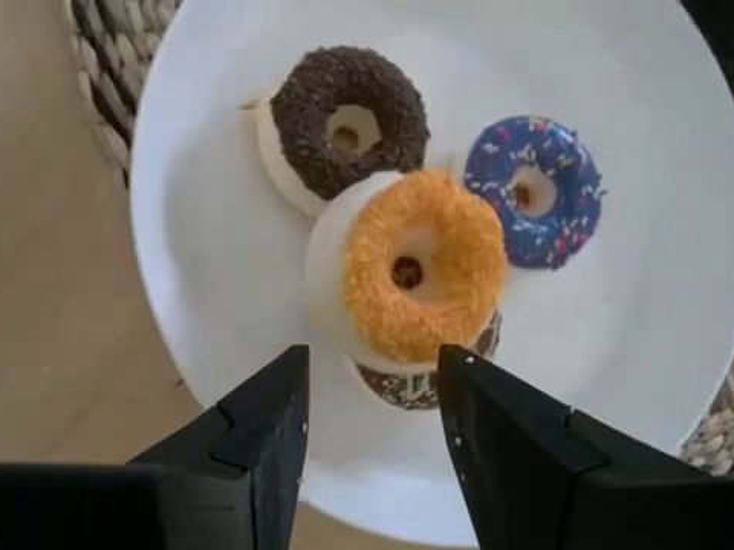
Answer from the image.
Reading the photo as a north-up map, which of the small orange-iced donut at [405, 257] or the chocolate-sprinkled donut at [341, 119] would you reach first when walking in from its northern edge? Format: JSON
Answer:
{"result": "the chocolate-sprinkled donut"}
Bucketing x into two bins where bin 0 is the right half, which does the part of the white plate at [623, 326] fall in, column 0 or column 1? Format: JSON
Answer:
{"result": "column 0"}
